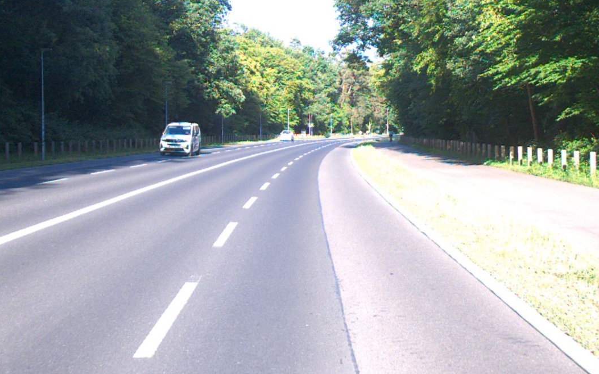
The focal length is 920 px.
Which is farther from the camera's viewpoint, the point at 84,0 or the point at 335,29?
the point at 335,29

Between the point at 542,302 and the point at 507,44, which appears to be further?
the point at 507,44

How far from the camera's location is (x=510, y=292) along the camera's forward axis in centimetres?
891

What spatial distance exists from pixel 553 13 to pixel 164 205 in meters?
19.5

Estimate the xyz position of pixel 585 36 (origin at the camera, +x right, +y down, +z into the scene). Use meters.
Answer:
(9.33, -4.66, 29.57)

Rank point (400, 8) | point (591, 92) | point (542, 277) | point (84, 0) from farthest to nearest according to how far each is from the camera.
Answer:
point (400, 8), point (84, 0), point (591, 92), point (542, 277)

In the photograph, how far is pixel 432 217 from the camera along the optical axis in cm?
1627

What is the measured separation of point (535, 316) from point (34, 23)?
38759 mm

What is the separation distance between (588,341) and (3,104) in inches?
1848

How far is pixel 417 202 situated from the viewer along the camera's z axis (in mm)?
19609

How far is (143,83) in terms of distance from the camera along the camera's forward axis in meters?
71.1

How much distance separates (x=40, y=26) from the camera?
4239 centimetres

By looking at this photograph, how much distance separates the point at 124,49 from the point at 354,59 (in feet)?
58.2

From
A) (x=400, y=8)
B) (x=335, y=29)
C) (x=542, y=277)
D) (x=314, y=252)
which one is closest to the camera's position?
(x=542, y=277)

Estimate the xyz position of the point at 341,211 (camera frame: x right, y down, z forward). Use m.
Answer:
(0.80, 0.43, 17.29)

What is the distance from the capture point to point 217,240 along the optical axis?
12351 mm

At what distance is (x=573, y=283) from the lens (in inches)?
367

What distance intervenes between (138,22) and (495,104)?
32938mm

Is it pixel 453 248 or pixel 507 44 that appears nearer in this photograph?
pixel 453 248

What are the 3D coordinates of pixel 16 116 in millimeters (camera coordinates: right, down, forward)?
(-15244, -3638, 49629)

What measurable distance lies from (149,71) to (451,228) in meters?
60.6

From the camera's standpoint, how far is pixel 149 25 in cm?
6818

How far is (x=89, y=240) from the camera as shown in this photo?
12.4 meters
